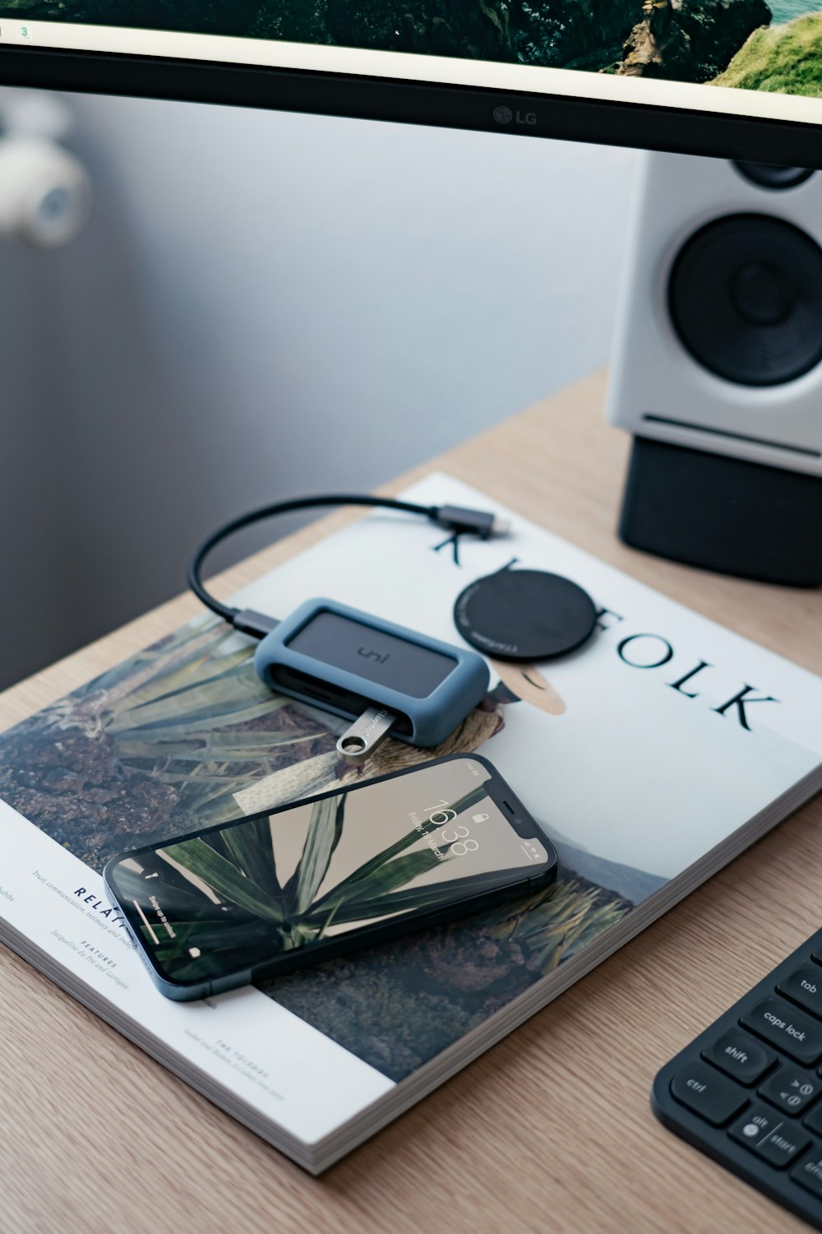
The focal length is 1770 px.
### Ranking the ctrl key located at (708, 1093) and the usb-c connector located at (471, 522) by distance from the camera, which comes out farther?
usb-c connector

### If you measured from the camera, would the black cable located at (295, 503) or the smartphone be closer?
smartphone

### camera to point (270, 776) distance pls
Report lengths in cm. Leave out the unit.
57.4

